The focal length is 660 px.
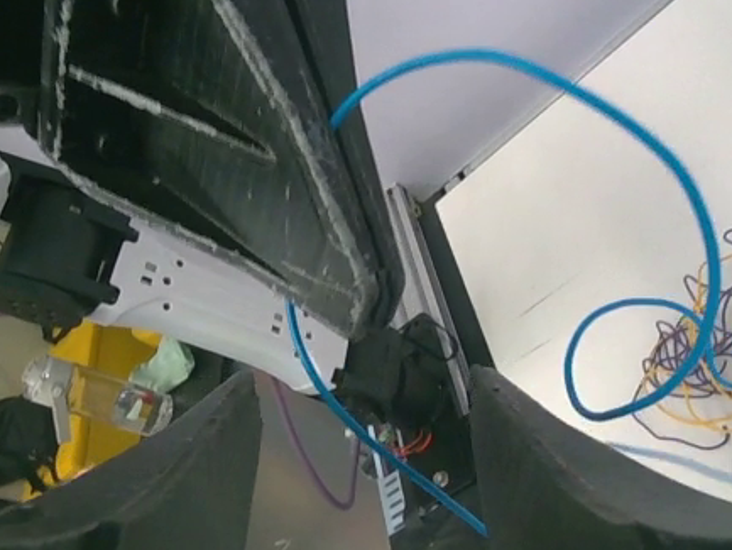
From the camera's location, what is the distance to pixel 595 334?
1.818 feet

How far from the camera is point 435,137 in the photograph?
0.818 m

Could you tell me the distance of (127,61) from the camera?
143 mm

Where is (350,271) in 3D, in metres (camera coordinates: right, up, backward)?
(-0.003, 0.001, -0.120)

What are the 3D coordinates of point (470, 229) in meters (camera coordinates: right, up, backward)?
(0.114, 0.049, -0.722)

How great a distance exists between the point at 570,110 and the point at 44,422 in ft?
7.685

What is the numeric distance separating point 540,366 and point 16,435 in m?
2.356

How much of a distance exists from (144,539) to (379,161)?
0.782 m

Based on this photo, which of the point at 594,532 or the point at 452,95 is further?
the point at 452,95

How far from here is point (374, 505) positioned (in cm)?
64.6

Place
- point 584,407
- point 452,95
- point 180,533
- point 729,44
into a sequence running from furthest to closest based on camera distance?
point 452,95 → point 729,44 → point 584,407 → point 180,533

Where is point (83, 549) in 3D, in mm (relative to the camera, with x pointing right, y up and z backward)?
(-26, -25, -59)

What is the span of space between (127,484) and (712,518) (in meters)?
0.069

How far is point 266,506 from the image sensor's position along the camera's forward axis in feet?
2.526

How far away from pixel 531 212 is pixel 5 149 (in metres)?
0.466

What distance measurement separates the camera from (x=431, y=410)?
0.620 m

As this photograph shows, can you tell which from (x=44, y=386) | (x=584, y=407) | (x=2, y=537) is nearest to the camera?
(x=2, y=537)

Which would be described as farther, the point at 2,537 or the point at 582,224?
the point at 582,224

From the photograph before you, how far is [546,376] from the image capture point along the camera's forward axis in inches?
22.48

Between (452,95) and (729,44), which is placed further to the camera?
(452,95)

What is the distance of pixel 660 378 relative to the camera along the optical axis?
496 mm

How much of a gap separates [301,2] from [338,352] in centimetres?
42.6

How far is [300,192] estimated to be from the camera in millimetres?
124
